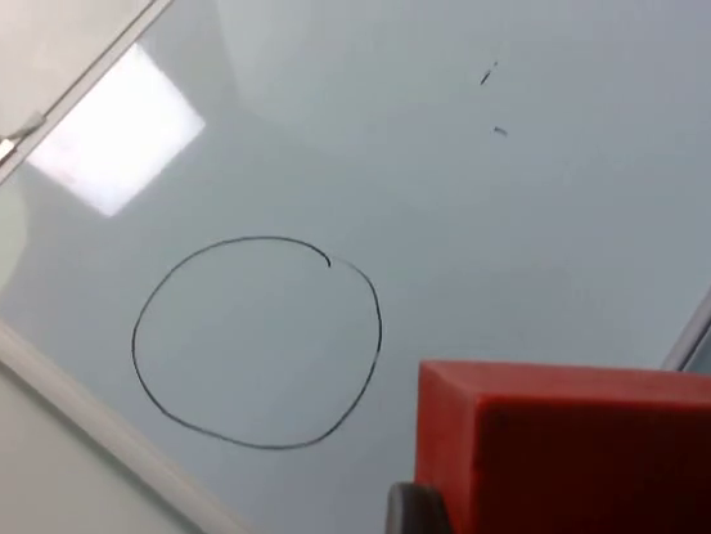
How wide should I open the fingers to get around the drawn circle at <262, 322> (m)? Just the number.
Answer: 0.133
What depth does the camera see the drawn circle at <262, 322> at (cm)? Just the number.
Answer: 42.3
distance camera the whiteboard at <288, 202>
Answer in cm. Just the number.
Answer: 44.7
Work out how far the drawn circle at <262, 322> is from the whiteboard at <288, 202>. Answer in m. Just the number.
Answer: 0.074
